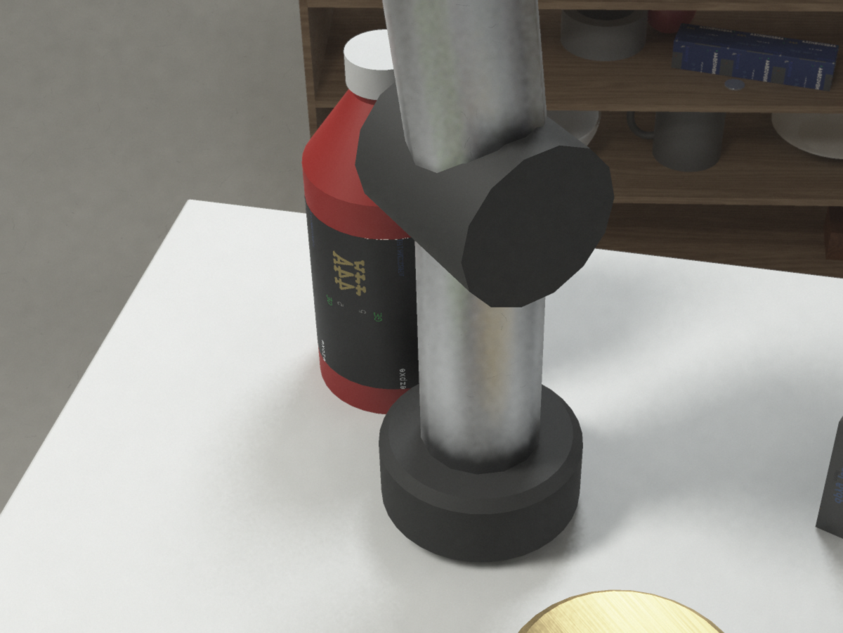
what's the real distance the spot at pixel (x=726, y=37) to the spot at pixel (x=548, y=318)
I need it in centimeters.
120.6 centimetres.
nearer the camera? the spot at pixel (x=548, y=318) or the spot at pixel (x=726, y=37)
The spot at pixel (x=548, y=318).
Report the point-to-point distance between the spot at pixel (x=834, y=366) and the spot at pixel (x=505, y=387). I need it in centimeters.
19.3 centimetres.
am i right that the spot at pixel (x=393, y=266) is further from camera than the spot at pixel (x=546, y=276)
Yes.
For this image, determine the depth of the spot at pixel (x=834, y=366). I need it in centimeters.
64.7 centimetres.
